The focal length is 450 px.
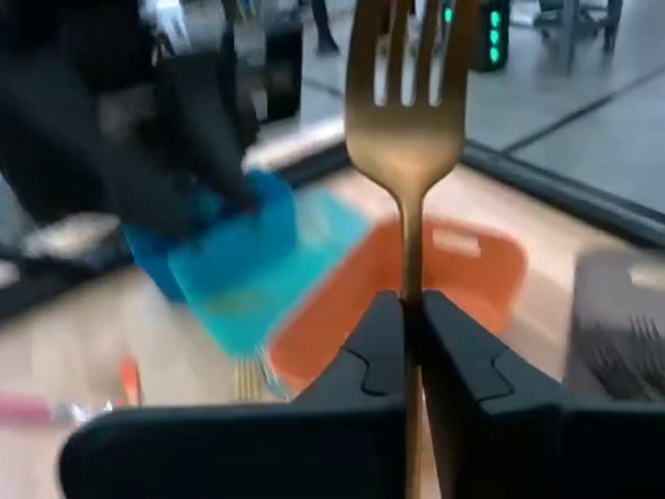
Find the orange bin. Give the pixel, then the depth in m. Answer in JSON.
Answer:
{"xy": [457, 270], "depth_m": 0.432}

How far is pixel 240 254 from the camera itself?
518mm

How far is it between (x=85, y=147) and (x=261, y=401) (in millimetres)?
288

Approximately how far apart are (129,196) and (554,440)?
0.531 feet

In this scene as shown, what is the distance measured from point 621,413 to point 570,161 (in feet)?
8.33

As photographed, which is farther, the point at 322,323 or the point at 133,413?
the point at 322,323

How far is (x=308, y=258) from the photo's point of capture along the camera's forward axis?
0.54m

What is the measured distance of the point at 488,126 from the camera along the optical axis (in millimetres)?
2725

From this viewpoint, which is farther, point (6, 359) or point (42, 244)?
point (42, 244)

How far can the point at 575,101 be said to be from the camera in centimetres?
274.7

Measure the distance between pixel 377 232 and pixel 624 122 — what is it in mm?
2651

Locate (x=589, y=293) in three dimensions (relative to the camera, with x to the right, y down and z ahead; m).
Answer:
(0.214, 0.036, 0.357)

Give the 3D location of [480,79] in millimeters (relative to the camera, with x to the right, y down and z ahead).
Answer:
(1146, -1315, 3403)

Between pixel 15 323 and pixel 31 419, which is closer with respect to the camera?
pixel 31 419

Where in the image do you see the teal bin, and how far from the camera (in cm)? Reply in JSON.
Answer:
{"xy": [250, 264], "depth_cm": 52.8}

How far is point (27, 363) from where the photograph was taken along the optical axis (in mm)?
498

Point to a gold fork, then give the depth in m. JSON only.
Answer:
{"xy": [406, 136], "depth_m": 0.100}

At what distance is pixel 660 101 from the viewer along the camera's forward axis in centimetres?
253.6

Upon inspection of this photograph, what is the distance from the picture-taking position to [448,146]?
101 mm

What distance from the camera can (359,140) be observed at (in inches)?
3.96
